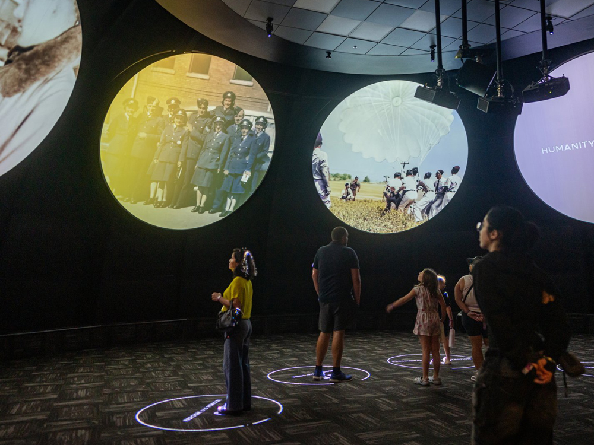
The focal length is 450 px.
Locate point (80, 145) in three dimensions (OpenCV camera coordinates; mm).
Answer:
(-2570, -920, 5297)

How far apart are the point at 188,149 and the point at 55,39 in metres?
2.13

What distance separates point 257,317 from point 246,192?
1.94 metres

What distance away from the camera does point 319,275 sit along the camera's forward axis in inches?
170

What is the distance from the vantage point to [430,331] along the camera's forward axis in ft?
12.9

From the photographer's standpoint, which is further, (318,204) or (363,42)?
(318,204)

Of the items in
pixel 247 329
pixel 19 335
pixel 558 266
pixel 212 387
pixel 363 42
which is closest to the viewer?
pixel 247 329

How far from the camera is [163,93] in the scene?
19.0 feet

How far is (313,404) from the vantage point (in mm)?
3332

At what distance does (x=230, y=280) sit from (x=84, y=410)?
3.82 meters

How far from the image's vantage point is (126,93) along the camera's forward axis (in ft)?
17.9

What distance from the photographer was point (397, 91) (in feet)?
23.7

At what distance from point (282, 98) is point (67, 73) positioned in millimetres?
3135

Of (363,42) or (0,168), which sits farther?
(363,42)

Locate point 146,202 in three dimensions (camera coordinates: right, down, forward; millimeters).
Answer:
(-1996, -272, 5914)

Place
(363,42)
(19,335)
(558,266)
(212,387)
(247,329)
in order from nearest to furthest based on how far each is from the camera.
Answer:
(247,329) < (212,387) < (19,335) < (363,42) < (558,266)

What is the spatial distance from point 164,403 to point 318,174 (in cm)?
460

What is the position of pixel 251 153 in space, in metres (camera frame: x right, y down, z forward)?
(-0.67, -1.03, 6.62)

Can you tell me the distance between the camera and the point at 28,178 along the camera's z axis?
4945 millimetres

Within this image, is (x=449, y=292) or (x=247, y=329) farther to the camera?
(x=449, y=292)

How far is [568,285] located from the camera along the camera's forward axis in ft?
23.5

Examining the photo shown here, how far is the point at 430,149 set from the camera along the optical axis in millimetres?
7348

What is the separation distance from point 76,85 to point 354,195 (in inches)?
169
